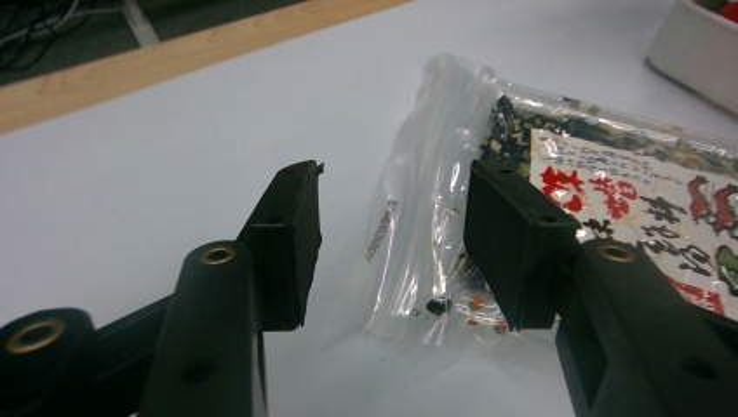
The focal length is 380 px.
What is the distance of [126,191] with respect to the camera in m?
0.19

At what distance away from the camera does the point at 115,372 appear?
63mm

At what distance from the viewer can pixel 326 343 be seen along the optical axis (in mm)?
157

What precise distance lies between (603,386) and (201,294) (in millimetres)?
69

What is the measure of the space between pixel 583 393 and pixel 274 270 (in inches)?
2.55

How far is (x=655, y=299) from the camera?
0.06m

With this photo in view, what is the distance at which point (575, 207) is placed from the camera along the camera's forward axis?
0.19m

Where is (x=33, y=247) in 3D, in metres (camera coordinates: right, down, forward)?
(-0.154, 0.018, 0.172)

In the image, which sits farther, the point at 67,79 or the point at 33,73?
the point at 33,73

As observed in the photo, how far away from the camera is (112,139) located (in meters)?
0.21

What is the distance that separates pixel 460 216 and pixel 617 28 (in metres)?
0.27

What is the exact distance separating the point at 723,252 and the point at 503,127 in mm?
119

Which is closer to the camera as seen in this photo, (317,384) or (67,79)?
(317,384)

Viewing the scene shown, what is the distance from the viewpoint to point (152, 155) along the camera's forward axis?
207 millimetres

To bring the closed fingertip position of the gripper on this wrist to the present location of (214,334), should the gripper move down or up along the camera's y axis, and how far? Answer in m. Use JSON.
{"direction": "down", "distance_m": 0.024}

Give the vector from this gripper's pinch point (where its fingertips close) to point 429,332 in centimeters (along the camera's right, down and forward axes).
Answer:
(2.1, 5.6, 5.0)

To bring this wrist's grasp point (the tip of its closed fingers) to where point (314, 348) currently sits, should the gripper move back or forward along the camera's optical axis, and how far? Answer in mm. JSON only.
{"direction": "forward", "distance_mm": 48}

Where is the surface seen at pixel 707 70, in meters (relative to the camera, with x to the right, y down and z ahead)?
(0.231, -0.095, 0.256)

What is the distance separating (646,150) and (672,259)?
0.251ft

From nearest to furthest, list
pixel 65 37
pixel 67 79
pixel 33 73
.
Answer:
pixel 67 79
pixel 33 73
pixel 65 37

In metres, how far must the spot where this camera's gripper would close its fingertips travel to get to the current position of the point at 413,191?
0.09

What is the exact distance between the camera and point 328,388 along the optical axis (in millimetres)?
148

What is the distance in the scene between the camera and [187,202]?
192mm

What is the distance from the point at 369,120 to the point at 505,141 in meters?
0.08

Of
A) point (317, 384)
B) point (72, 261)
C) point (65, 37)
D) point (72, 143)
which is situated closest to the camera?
point (317, 384)

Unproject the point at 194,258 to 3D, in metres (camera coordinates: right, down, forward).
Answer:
(-0.035, 0.010, 0.075)

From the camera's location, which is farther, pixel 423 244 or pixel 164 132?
pixel 164 132
